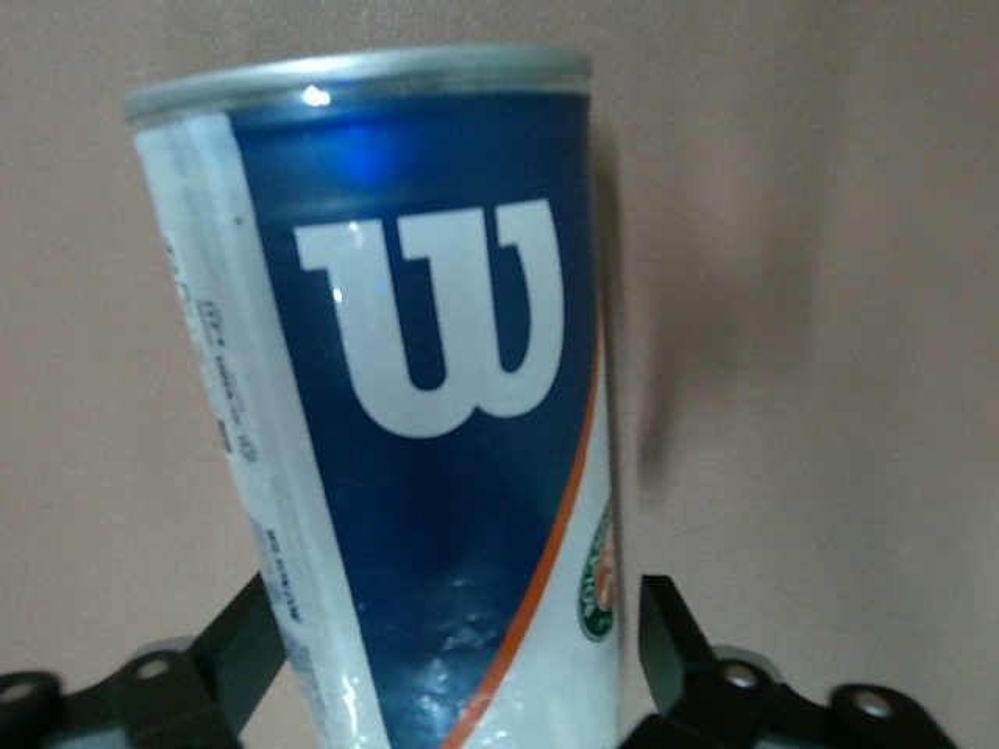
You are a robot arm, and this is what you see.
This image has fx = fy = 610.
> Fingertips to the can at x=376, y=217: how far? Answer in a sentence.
The gap between the jaw tips and the can is about 0.122 m.
